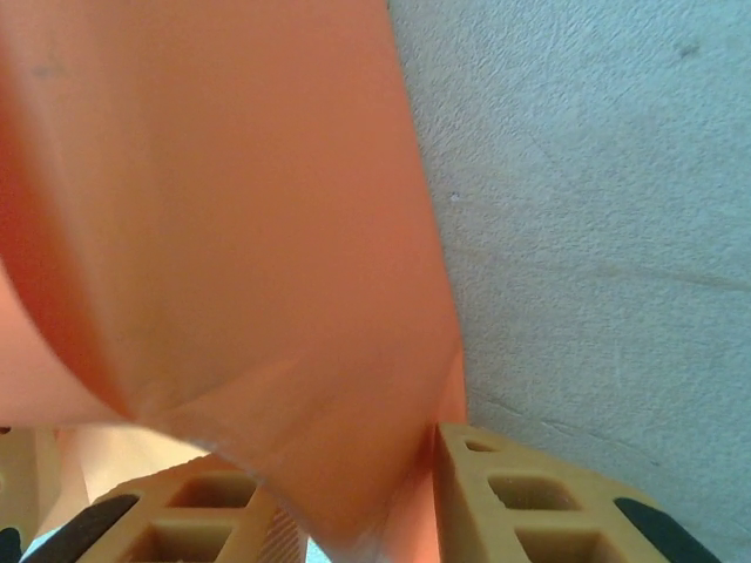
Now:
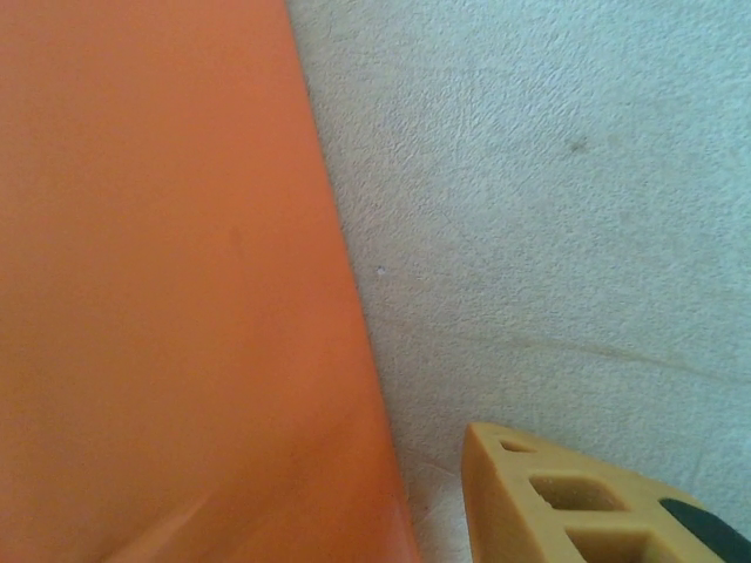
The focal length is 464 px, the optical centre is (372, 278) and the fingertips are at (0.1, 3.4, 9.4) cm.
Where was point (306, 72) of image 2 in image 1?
out of view
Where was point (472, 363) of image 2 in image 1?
[549, 294]
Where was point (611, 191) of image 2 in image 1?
[725, 100]
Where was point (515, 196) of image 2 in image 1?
[611, 110]
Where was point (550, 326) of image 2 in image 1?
[641, 253]
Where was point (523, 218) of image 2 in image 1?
[618, 135]
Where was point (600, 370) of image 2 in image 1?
[695, 300]
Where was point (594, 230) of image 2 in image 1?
[700, 145]
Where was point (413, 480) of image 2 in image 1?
[476, 420]
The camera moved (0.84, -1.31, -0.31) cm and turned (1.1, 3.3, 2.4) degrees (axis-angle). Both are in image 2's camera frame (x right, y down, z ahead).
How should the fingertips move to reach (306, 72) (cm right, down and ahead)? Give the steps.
Same point in image 1: out of view, so can't triangulate
Depth ≈ 9.2 cm
Right of the camera = (x - centre x) · depth / focal length = (306 - 372) · 9.2 / 464 = -1.3 cm
Down from the camera = (y - centre y) · depth / focal length = (72 - 278) · 9.2 / 464 = -4.1 cm
From the fingertips = (right, down, depth) - fingertips = (-1.3, -4.1, 9.2) - (0.1, 3.4, 9.4) = (-1.4, -7.5, -0.2) cm
Between the fingers? no
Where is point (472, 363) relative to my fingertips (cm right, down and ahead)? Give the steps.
Same point in image 1: (549, 294)
Lens distortion: small
With the camera's turn undone = (549, 294) rotated by (-1.1, -3.3, -2.4) degrees = (520, 296)
Parallax in y = 296 - 363 = -67 px
Pixels from centre = 296 - 278 = 18 px
Depth = (focal length · move down - pixels from centre · move ahead) / parallax = (464 · (-1.31) - 18 · (-0.31)) / (-67) = (-607.84 - (-5.58)) / (-67) = -602.26 / (-67) = 9.0 cm
Right of the camera = (x - centre x) · depth / focal length = (472 - 372) · 9.0 / 464 = 1.9 cm
Down from the camera = (y - centre y) · depth / focal length = (363 - 278) · 9.0 / 464 = 1.6 cm
From the fingertips = (right, down, depth) - fingertips = (1.9, 1.6, 9.0) - (0.1, 3.4, 9.4) = (1.8, -1.8, -0.4) cm
Between the fingers? maybe
